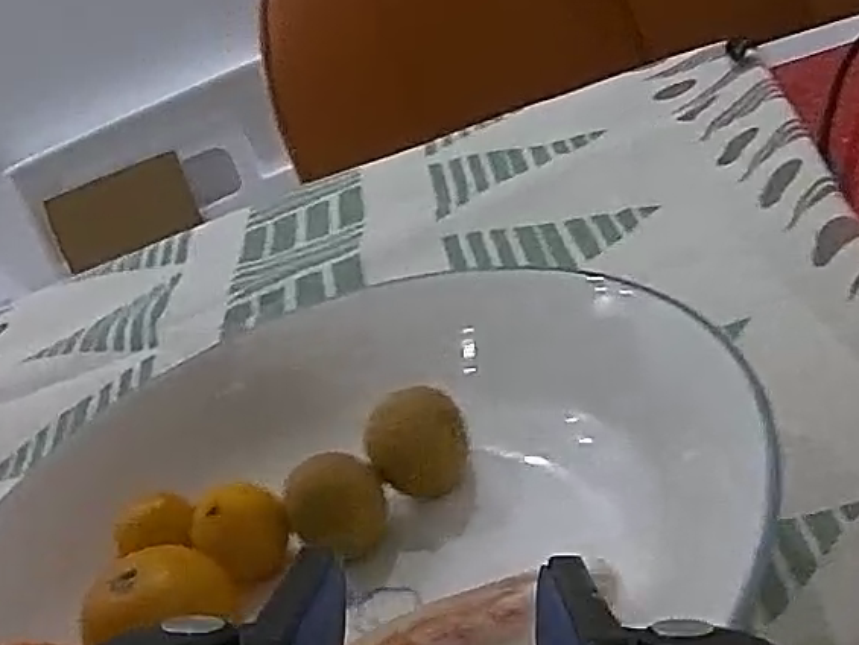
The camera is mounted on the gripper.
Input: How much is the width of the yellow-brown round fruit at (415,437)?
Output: 2.5 cm, roughly.
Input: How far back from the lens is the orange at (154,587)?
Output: Maybe 23.8 cm.
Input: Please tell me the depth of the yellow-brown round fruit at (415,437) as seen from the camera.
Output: Around 27.3 cm.
